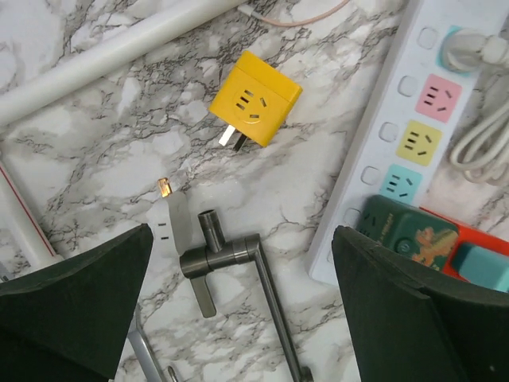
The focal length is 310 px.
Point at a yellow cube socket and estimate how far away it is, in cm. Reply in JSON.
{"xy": [257, 97], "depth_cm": 25.8}
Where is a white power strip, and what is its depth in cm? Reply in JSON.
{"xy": [419, 99], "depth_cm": 27.5}
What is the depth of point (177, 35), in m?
0.297
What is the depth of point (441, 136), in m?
0.283
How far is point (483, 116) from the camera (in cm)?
30.6
